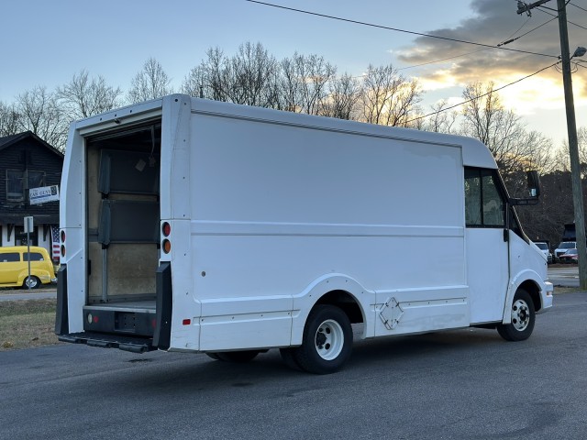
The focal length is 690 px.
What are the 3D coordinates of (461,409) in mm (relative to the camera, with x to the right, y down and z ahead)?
(1562, 1758, 6387)

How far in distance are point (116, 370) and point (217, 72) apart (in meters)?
36.5

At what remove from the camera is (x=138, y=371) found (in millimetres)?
8727

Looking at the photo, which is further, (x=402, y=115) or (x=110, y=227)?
(x=402, y=115)

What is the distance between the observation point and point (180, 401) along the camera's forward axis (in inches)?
271

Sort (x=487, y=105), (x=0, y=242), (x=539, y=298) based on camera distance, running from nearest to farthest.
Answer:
(x=539, y=298)
(x=0, y=242)
(x=487, y=105)

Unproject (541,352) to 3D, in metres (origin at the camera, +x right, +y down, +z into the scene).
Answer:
(3.45, 1.84, 9.56)

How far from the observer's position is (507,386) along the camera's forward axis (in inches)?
290

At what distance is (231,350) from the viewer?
277 inches

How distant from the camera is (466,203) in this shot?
32.0ft

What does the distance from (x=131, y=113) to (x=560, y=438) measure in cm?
515

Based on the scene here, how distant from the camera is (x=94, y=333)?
7793 millimetres

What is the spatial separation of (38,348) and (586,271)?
704 inches

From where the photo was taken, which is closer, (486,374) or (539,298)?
(486,374)

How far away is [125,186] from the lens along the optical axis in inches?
334

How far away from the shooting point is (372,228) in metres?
8.48

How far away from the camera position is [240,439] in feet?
18.0

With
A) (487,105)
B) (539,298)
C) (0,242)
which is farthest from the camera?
(487,105)

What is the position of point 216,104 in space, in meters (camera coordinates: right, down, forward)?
(-0.79, -1.19, 7.13)

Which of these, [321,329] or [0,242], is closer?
[321,329]

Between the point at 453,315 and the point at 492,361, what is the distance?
2.55 ft

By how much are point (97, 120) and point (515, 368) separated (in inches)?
227

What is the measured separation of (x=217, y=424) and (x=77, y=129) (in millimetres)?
4032
